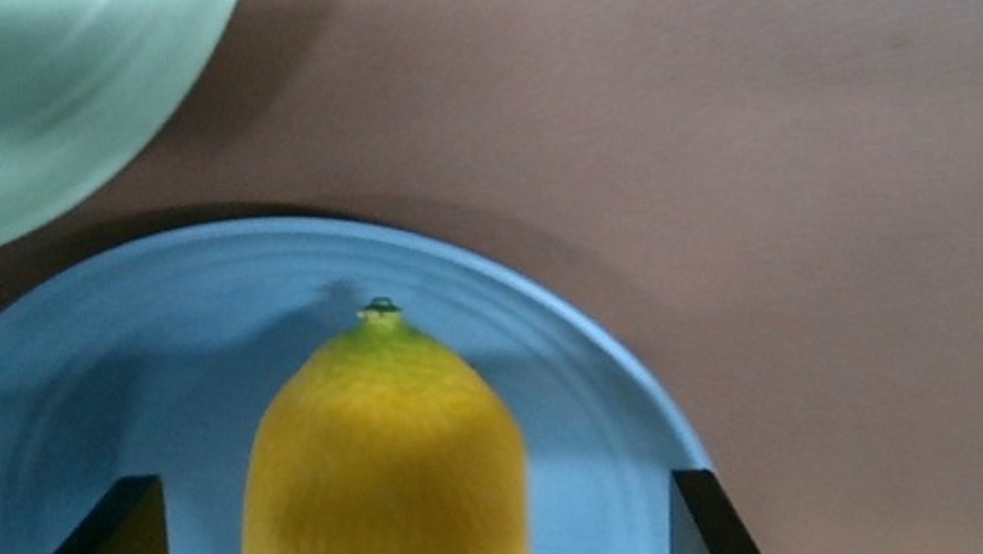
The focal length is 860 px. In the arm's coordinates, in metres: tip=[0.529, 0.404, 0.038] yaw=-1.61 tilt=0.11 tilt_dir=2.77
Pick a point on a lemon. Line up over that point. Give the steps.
Lemon: at (386, 539)
Spot straight below the gripper: (420, 484)
Gap right in the image ≈ -0.005 m
Gap up in the image ≈ -0.002 m
Image right, in the arm's axes = (cos(yaw), sin(yaw)) = (cos(-1.61), sin(-1.61)) = (-0.039, -0.999)
Image up, in the arm's axes = (-sin(yaw), cos(yaw)) = (0.999, -0.039)
Move = gap right × image right + gap up × image up = -0.005 × (-0.039, -0.999) + (-0.002) × (0.999, -0.039) = (-0.002, 0.005) m
Goal = tip + move = (0.529, 0.404) + (-0.002, 0.005) = (0.527, 0.409) m
Distance to move = √((-0.002)² + 0.005²) = 0.005 m
Lined up to begin with (within 0.02 m)? 0.005 < 0.02, so yes
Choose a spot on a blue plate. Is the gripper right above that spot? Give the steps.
Blue plate: at (145, 362)
Spot straight below the gripper: (420, 484)
Gap right in the image ≈ -0.067 m
Gap up in the image ≈ 0.008 m
Image right, in the arm's axes = (cos(yaw), sin(yaw)) = (cos(-1.61), sin(-1.61)) = (-0.039, -0.999)
Image up, in the arm's axes = (-sin(yaw), cos(yaw)) = (0.999, -0.039)
Move = gap right × image right + gap up × image up = -0.067 × (-0.039, -0.999) + 0.008 × (0.999, -0.039) = (0.011, 0.067) m
Goal = tip + move = (0.529, 0.404) + (0.011, 0.067) = (0.540, 0.471) m
Distance to move = √(0.011² + 0.067²) = 0.068 m
Lined up (within 0.02 m)? 0.068 ≥ 0.02, so no
